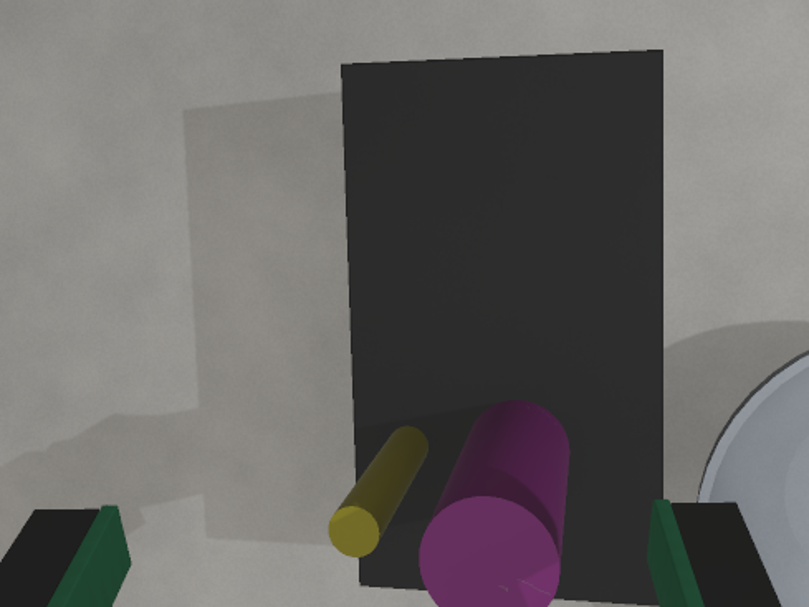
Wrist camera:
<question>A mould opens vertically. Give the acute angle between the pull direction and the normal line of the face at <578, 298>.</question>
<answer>~0 degrees</answer>
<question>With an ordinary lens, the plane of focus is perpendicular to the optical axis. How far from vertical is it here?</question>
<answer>~73 degrees</answer>
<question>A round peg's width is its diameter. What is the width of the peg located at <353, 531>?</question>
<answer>~1 cm</answer>
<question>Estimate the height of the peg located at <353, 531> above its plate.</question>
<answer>~4 cm</answer>
